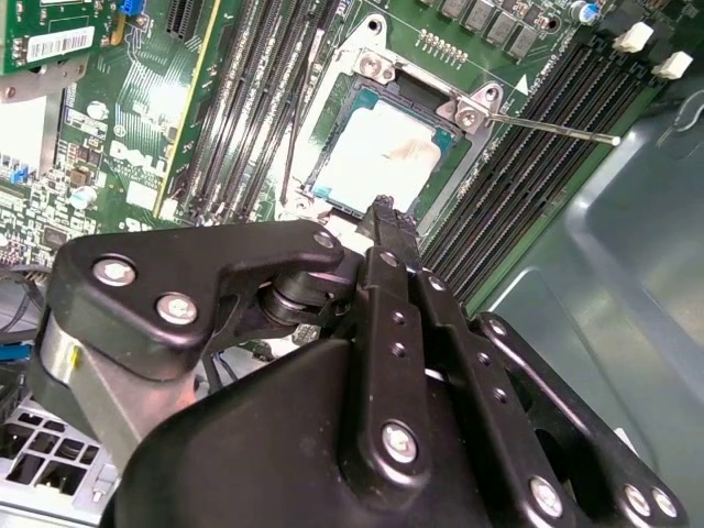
Tell me if the cpu is wider than 2cm. Yes or no?
Yes.

What depth would a depth sensor at the camera report for the case?
17.3cm.

From where this photo was taken, how far away is the cpu?
19.1cm.

